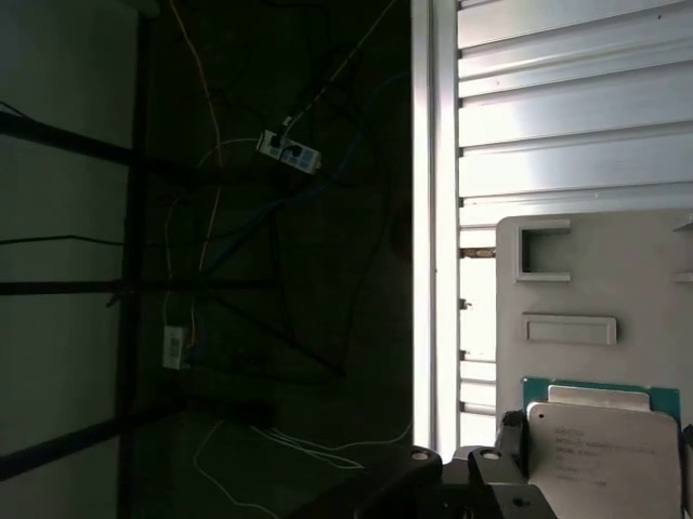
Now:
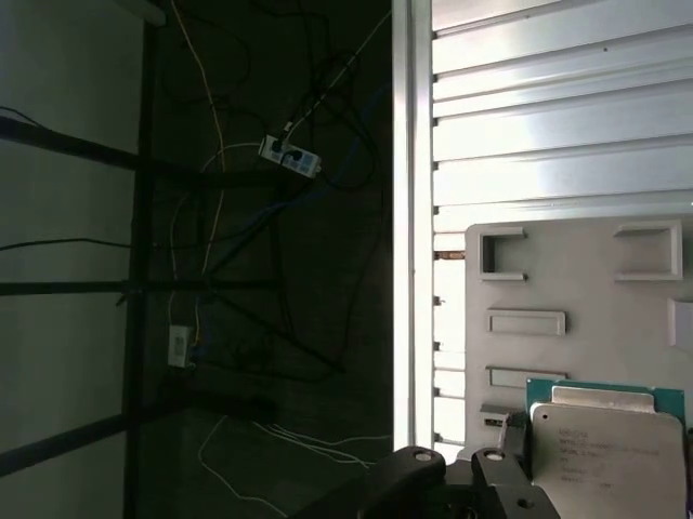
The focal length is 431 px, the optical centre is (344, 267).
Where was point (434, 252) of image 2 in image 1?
[460, 249]
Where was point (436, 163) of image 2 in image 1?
[462, 149]
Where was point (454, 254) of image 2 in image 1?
[482, 252]
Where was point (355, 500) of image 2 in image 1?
on the gripper
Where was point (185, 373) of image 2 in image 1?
[180, 376]
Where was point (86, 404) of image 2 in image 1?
[77, 408]
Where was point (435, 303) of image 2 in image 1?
[461, 306]
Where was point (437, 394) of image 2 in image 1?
[463, 408]
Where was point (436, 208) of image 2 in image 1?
[462, 199]
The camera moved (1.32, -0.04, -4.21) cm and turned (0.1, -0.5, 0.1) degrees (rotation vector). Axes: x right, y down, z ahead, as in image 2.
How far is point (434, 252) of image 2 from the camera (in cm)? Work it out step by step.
In image 1: (460, 249)
Lens distortion: small
Corrected for the turn = (460, 249) rotated by (-0.1, 0.5, -0.1) degrees = (464, 250)
Disparity in x = 464 - 434 = 30 px
Pixels from centre = 464 - 344 = 120 px
Depth = (focal length * move right - pixels from centre * move ahead) / disparity = (431 * 1.32 - 120 * (-4.21)) / 30 = (568.92 - (-505.2)) / 30 = 1074.12 / 30 = 35.8 cm
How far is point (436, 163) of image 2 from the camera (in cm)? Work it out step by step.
In image 1: (462, 149)
Lens distortion: small
Corrected for the turn = (462, 149) rotated by (-0.1, 0.5, -0.1) degrees = (466, 149)
Disparity in x = 466 - 436 = 30 px
Pixels from centre = 466 - 344 = 122 px
Depth = (focal length * move right - pixels from centre * move ahead) / disparity = (431 * 1.32 - 122 * (-4.21)) / 30 = (568.92 - (-513.62)) / 30 = 1082.54 / 30 = 36.1 cm
